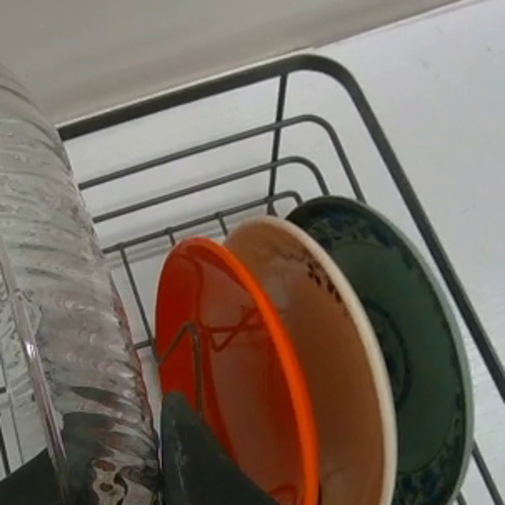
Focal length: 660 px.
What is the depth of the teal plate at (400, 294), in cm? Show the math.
Actual span ≈ 12.3 cm
Edge pixels: (348, 198), (449, 504)
Span in pixels = √((449 - 348)² + (504 - 198)²) = 322 px
Distance = focal length · actual span / span in pixels = 660 · 12.3 / 322 = 25.2 cm
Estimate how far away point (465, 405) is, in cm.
22.9
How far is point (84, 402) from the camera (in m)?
0.11
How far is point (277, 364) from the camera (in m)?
0.23
